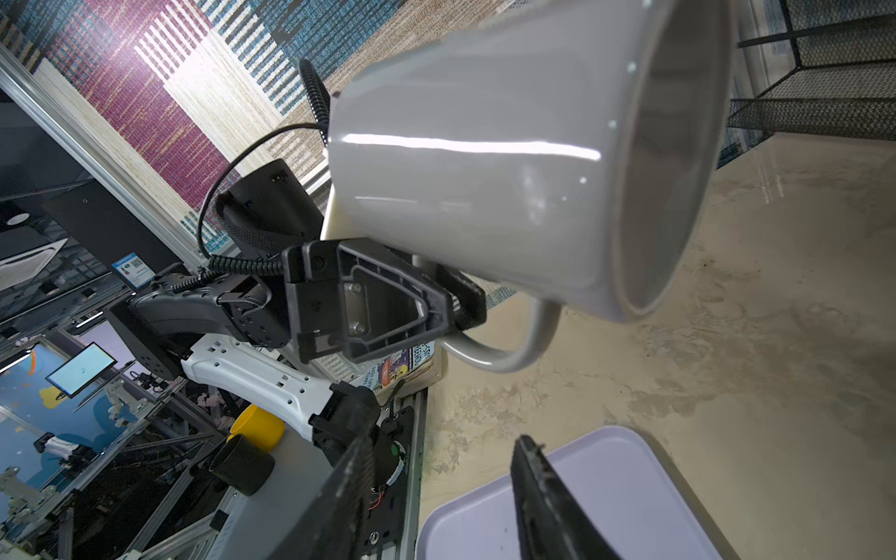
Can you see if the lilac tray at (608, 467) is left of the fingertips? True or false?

False

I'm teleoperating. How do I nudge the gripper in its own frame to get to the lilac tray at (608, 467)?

Right: 16.2cm, then down: 20.5cm, then forward: 13.1cm

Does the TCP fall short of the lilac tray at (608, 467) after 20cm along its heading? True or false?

False

